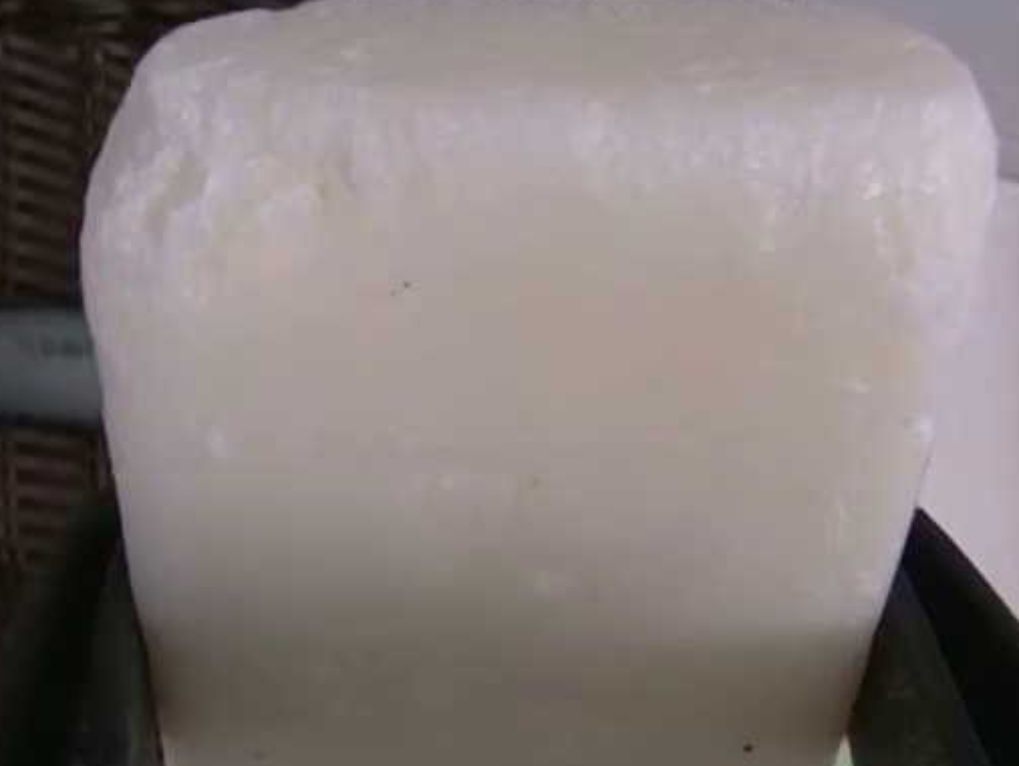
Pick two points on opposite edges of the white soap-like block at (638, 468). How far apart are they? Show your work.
Real size ~ 5.5 cm
Endpoints: (113, 468), (925, 468)
Size in the image = 925 - 113 = 812 px
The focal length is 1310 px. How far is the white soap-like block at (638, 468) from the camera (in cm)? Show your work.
Depth = focal length * real size / size in the image = 1310 * 5.5 / 812 = 8.9 cm
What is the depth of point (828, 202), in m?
0.078
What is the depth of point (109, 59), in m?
0.301
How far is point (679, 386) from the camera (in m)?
0.084
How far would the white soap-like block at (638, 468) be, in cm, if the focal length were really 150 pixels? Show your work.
Depth = focal length * real size / size in the image = 150 * 5.5 / 812 = 1.0 cm
